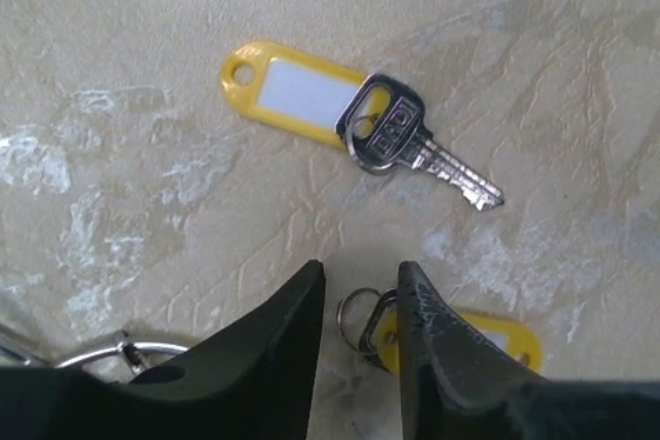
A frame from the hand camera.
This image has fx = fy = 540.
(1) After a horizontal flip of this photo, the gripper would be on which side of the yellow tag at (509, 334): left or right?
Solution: Right.
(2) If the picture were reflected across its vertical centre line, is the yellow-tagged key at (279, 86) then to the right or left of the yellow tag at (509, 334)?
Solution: Right.
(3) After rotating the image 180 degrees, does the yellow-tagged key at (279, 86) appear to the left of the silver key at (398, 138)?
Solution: No.
